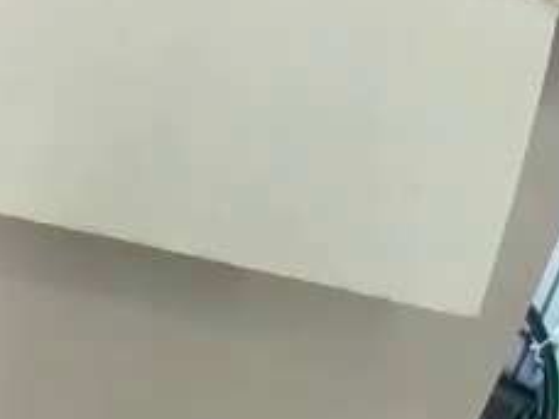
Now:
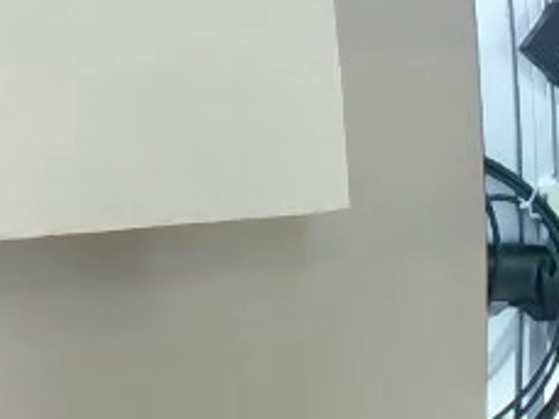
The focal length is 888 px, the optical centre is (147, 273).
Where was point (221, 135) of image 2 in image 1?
[340, 196]
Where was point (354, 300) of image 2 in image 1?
[360, 375]
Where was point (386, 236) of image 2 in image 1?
[415, 331]
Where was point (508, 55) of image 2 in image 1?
out of view
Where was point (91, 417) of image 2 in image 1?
[74, 377]
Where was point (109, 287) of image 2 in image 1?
[146, 267]
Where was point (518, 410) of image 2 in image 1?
out of view
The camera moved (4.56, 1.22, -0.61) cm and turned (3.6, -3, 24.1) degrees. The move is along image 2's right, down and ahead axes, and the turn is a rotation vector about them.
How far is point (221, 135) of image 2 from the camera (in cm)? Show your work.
In image 1: (340, 196)
Lens distortion: small
With the camera's turn undone = (340, 196) rotated by (-3.6, 3, -24.1) degrees = (349, 168)
Parallax in x = 349 − 221 = 128 px
Pixels from centre = 349 − 147 = 202 px
Depth = (focal length × move right − pixels from centre × move ahead) ÷ parallax = (888 × 4.56 − 202 × (-0.61)) ÷ 128 = (4049.28 − (-123.22)) ÷ 128 = 4172.5 ÷ 128 = 32.6 cm
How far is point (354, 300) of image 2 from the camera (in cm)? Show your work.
In image 1: (360, 375)
Lens distortion: small
With the camera's turn undone = (360, 375) rotated by (-3.6, 3, -24.1) degrees = (445, 324)
Parallax in x = 445 − 354 = 91 px
Pixels from centre = 445 − 147 = 298 px
Depth = (focal length × move right − pixels from centre × move ahead) ÷ parallax = (888 × 4.56 − 298 × (-0.61)) ÷ 91 = (4049.28 − (-181.78)) ÷ 91 = 4231.06 ÷ 91 = 46.5 cm
